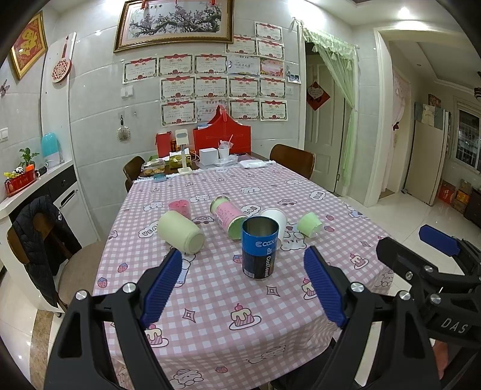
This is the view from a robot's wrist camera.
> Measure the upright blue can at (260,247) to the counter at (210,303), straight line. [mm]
approx. 138 mm
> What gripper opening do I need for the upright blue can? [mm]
approx. 62 mm
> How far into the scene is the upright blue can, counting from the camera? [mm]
approx. 305 mm
